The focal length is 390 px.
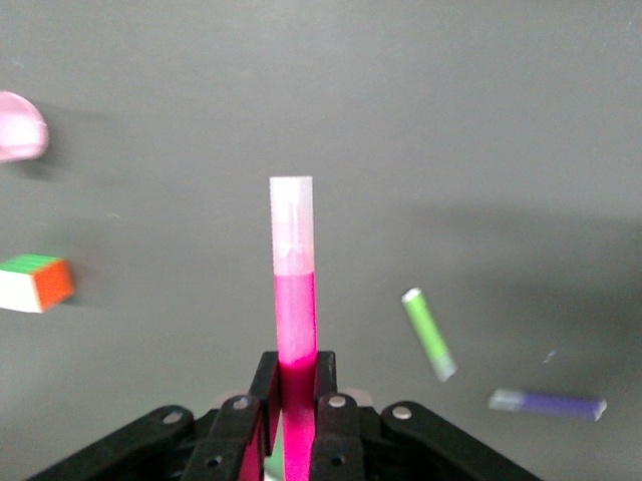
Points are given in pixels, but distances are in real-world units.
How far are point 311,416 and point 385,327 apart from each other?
386 mm

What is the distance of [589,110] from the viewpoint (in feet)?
1.260

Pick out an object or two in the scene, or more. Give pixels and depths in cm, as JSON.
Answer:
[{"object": "pink cup", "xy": [18, 125], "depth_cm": 46.6}, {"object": "pink marker", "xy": [294, 301], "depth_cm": 13.8}]

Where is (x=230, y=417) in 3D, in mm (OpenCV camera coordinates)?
(-27, 50, 112)

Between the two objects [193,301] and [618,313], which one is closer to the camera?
[618,313]

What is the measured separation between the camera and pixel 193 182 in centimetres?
49.1

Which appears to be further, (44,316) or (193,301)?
(44,316)

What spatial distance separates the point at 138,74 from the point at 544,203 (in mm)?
486

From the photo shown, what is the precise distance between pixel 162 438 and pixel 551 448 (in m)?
0.603

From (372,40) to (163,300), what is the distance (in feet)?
1.444

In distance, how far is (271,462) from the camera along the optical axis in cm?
64.0

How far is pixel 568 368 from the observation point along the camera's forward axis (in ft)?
1.590

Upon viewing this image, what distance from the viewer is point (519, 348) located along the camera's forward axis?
0.488 m

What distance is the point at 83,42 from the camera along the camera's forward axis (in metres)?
0.453

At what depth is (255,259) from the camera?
0.513 metres

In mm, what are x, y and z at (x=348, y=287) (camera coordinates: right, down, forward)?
(31, 54, 502)

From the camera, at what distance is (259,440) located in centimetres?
11.7

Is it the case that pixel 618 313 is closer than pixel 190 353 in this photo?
Yes
